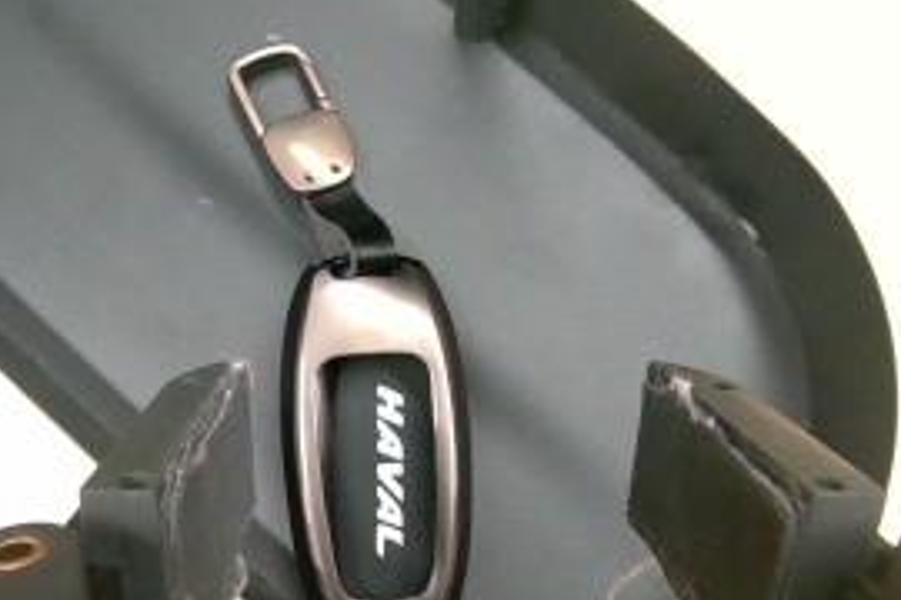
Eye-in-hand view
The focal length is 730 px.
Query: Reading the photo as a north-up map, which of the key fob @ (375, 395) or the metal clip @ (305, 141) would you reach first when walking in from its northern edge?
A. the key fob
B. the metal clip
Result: B
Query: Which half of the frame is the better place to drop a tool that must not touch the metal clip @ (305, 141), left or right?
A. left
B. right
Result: B
